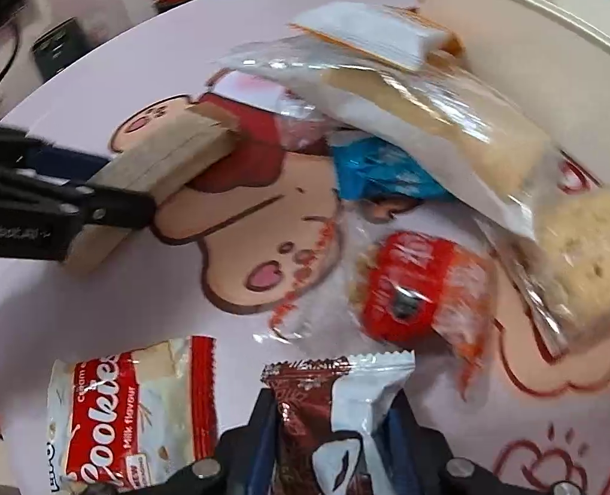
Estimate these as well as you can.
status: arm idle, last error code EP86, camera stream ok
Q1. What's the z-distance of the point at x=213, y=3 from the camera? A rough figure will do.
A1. about 16 in

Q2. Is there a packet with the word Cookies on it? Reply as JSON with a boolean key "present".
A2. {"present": true}

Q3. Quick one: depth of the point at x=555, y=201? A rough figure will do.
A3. about 5 in

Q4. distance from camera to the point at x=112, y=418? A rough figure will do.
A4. about 4 in

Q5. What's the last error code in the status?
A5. EP86

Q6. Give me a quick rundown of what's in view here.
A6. Several wrapped snacks are spread over a pale pink surface printed with cartoon characters, including a red and cream Cookies packet, a brown and white packet and some clear-wrapped items. Black gripper jaws reach in at the bottom around the brown and white packet. On the left, another black gripper-like tool is at a light wooden-looking block.

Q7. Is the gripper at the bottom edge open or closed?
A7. Partly open, around a packet

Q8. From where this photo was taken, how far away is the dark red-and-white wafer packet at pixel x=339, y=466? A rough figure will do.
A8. about 4 in

